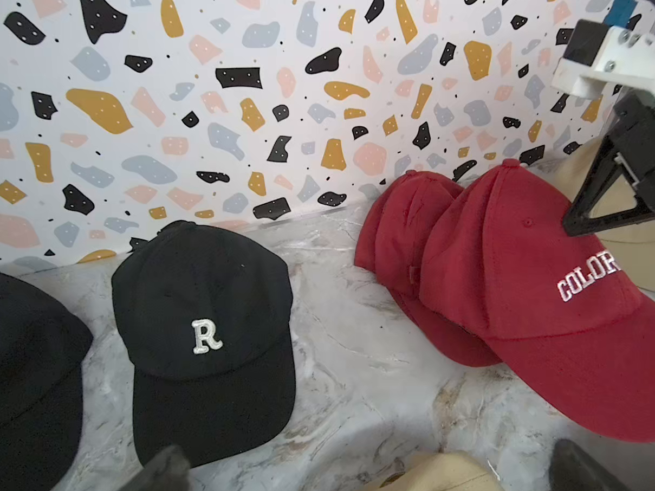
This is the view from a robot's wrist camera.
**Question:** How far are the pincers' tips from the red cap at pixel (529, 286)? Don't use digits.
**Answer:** two hundred forty millimetres

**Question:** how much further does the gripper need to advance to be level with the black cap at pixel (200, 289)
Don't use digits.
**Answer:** two hundred forty-seven millimetres

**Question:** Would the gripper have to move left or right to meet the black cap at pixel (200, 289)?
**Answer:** left

